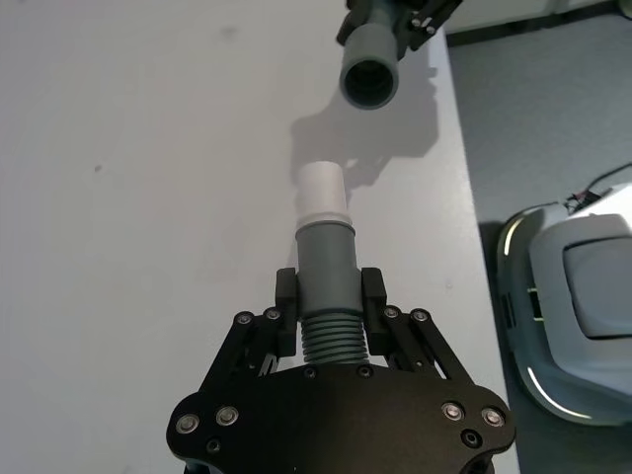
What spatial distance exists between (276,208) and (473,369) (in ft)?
0.569

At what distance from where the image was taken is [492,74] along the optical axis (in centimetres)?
110.6

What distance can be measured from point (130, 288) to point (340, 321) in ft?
0.644

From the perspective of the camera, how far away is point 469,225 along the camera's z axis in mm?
274

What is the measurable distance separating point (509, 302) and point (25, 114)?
2.922 feet

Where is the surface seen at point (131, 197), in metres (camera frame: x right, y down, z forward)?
(-0.147, -0.032, 0.309)

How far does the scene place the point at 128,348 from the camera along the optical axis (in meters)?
0.269

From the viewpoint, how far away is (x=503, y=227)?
92.5 centimetres

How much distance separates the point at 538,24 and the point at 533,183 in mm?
522

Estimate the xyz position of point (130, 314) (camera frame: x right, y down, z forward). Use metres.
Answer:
(-0.132, 0.055, 0.277)

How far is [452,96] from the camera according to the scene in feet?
0.979

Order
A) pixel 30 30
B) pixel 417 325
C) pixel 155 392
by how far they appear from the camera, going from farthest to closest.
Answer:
pixel 30 30 > pixel 155 392 > pixel 417 325

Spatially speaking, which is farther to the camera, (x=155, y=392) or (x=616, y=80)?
(x=616, y=80)

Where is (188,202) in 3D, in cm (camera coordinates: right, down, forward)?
(-9.8, -2.7, 30.0)

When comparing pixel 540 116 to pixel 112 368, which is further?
pixel 540 116

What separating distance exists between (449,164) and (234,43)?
0.208 meters

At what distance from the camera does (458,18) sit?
112.7 centimetres

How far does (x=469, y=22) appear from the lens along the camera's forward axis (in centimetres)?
114.0

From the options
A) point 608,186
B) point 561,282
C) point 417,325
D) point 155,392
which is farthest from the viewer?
point 608,186

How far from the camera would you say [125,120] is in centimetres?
32.8

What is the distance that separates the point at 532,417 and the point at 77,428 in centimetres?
90.8

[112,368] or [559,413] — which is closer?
[112,368]

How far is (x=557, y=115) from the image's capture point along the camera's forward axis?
1.050 meters
